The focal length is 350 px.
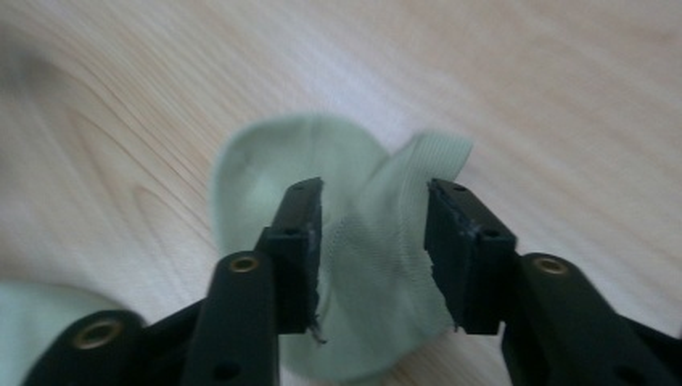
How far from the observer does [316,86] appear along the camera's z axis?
156 millimetres

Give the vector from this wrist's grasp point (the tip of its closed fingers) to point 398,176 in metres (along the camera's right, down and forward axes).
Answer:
(0.011, -0.012, 0.006)

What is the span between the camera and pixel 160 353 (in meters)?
0.061

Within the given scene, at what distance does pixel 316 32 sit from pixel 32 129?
130 mm

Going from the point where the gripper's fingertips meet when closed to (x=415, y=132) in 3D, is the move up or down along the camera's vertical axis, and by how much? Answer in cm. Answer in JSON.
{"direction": "up", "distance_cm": 3.2}

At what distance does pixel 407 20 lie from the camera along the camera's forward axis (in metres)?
0.169

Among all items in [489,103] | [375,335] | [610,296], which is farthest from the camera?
[489,103]

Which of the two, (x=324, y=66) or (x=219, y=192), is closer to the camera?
(x=219, y=192)

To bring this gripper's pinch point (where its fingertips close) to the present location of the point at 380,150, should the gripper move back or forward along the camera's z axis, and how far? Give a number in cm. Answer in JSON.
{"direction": "forward", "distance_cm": 2.3}

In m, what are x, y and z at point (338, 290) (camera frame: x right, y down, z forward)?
(-0.001, 0.030, 0.107)

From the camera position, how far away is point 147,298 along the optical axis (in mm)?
125

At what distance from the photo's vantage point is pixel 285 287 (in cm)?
7.4

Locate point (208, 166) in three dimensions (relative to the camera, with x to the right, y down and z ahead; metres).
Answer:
(-0.054, -0.011, 0.143)

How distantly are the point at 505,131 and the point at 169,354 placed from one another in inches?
5.71

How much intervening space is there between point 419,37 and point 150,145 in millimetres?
130

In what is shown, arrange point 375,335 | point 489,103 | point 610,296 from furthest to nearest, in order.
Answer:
point 489,103, point 610,296, point 375,335

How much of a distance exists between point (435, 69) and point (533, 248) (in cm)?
8.7

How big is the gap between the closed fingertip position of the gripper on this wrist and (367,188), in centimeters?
1.2

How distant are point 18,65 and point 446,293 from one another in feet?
0.670

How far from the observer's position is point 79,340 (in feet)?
0.176

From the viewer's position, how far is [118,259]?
0.426 ft

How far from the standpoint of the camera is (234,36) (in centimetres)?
16.5

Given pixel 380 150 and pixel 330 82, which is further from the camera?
pixel 330 82

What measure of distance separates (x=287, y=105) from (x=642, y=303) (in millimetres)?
157

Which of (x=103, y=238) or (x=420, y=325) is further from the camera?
(x=103, y=238)

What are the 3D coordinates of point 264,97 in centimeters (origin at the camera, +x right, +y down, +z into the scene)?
(-3.3, -4.2, 15.4)

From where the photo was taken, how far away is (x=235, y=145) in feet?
0.467
